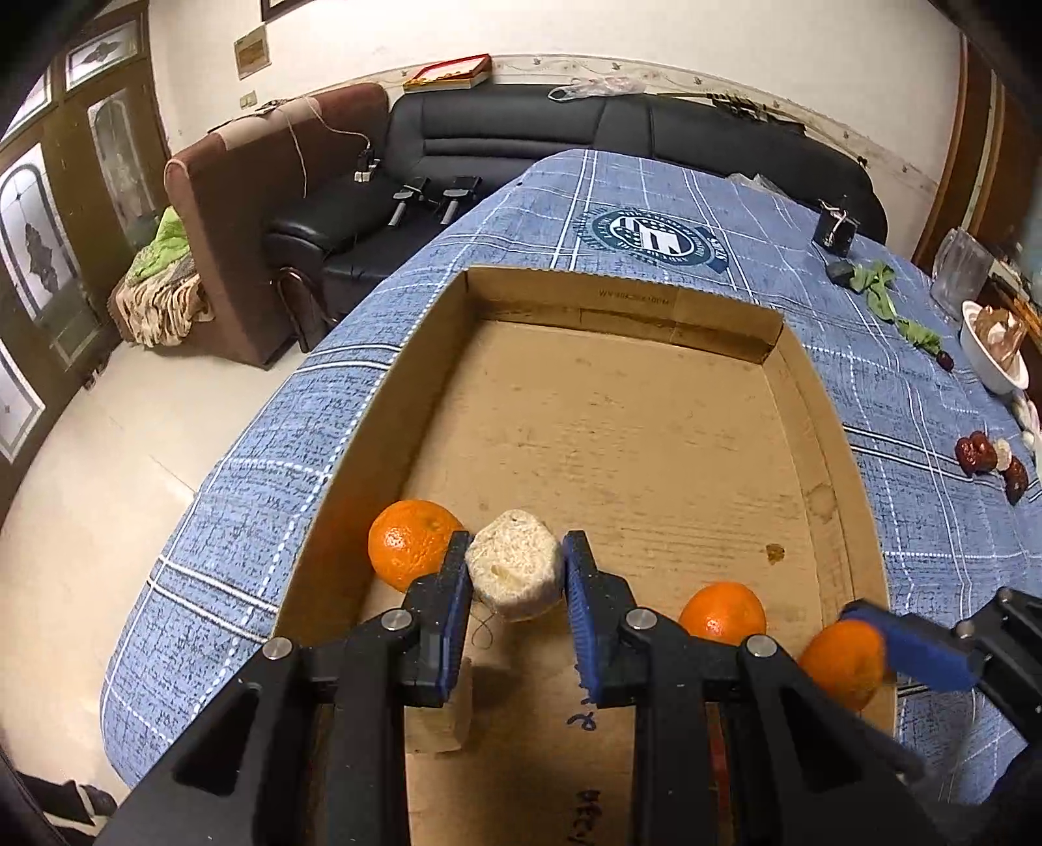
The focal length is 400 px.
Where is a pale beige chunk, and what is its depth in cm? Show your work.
Pixel: (514, 563)
Endpoints: (470, 578), (560, 553)
Apparent size = sqrt((560 - 470)**2 + (578 - 553)**2) = 93 px
Actual size ~ 2.4 cm
Depth = focal length * actual size / apparent size = 400 * 2.4 / 93 = 10.3 cm
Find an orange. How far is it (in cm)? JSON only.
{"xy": [413, 541], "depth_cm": 12.2}
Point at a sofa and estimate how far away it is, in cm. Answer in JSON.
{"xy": [365, 246], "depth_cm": 105.8}
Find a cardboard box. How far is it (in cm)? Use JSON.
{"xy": [625, 305], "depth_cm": 22.3}
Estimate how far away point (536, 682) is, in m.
0.117
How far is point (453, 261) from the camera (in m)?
0.282
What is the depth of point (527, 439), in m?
0.184
